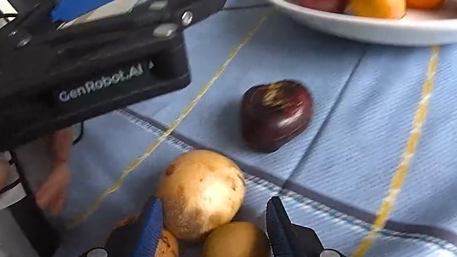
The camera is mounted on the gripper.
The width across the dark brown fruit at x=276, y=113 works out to 4.4 centimeters.
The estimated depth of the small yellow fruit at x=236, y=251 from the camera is 10.7 centimeters.
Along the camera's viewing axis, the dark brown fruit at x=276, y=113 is 14.8 centimeters out.
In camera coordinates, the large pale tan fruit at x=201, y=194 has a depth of 12.4 centimeters.
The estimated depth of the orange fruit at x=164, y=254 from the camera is 11.9 centimeters.
